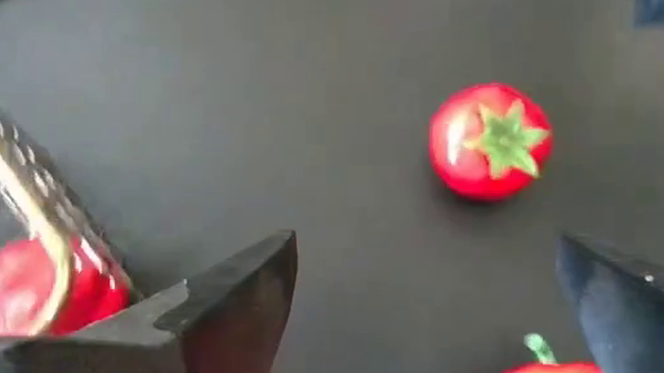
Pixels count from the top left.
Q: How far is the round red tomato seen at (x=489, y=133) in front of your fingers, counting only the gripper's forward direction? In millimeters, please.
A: 121 mm
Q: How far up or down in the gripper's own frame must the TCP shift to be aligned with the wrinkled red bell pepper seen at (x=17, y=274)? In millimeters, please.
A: down by 59 mm
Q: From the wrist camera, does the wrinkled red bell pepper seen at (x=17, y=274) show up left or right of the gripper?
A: left
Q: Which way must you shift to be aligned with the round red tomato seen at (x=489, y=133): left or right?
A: right
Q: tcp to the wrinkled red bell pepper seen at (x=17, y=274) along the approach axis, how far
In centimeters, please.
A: 7.5 cm
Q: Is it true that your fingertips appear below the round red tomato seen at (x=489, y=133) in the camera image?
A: yes
